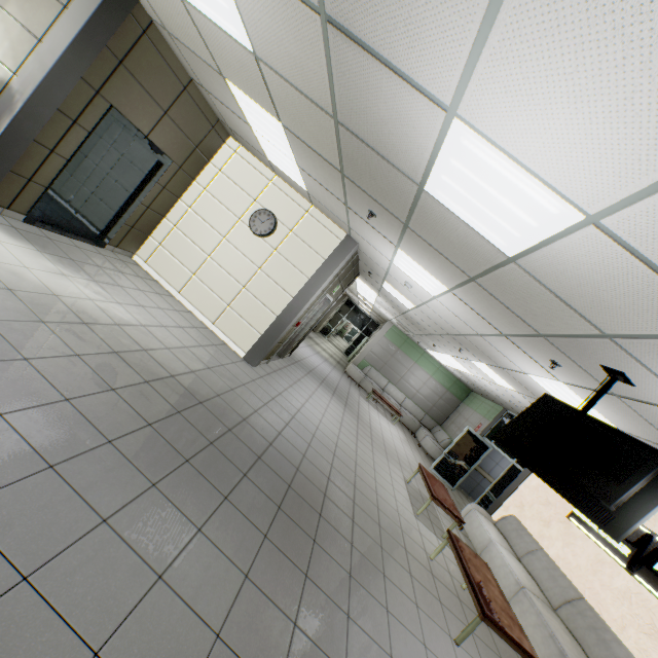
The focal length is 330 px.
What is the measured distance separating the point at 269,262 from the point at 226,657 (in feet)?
19.2

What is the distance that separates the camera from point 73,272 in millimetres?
4570

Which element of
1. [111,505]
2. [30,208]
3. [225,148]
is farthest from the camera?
[225,148]

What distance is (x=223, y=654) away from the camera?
1.95 meters

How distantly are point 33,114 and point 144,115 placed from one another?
4.96 ft

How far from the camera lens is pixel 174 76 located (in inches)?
199

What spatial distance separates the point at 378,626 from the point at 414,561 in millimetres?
1868

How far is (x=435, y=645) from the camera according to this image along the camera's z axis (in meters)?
3.46

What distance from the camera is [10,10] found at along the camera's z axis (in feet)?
12.9

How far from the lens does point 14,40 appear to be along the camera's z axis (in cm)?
391

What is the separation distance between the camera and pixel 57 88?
400 cm

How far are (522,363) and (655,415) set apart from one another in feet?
6.38

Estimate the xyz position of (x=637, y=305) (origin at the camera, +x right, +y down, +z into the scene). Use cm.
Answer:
(202, -15, 215)

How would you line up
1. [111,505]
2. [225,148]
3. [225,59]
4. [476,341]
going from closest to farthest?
[111,505] → [225,59] → [476,341] → [225,148]

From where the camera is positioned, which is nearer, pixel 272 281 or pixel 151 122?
pixel 151 122

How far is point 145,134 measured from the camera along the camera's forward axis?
5.34 m

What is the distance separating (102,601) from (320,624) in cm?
170

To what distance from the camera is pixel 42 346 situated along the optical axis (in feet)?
9.77

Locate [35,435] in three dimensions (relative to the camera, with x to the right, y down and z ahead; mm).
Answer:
(-2000, 725, 2242)

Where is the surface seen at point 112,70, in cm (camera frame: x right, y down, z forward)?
(-286, -342, 435)

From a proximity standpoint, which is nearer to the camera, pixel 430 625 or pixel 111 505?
pixel 111 505

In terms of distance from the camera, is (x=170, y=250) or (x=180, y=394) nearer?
(x=180, y=394)

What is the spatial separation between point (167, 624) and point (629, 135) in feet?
10.9
